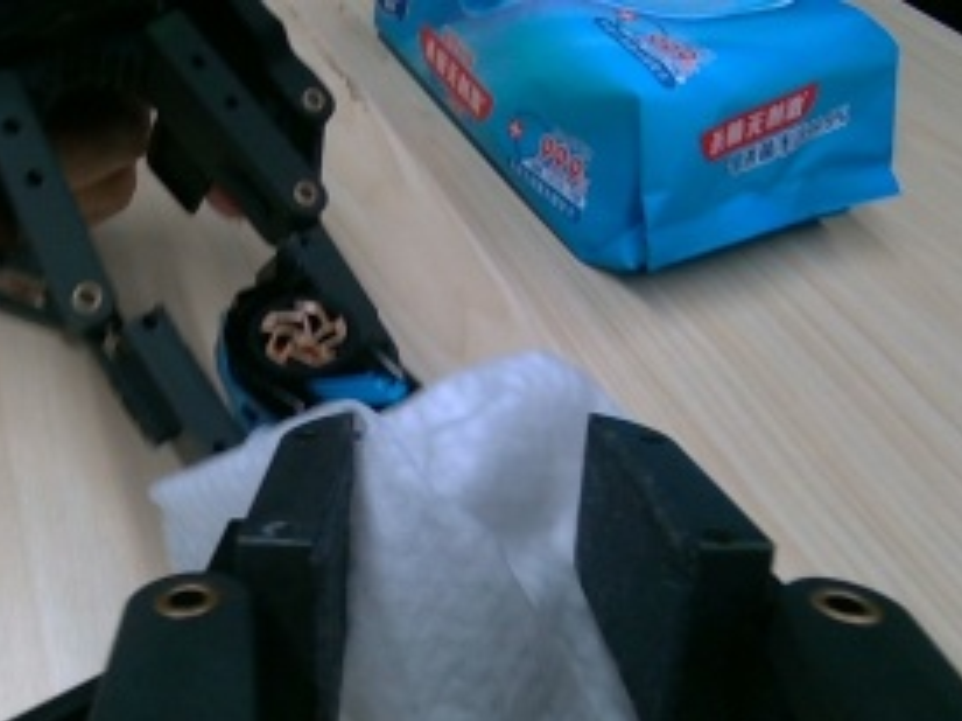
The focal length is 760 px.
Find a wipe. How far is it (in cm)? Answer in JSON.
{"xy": [680, 120], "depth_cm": 22.3}
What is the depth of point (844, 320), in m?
0.257
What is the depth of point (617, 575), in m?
0.086
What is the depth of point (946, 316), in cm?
26.2
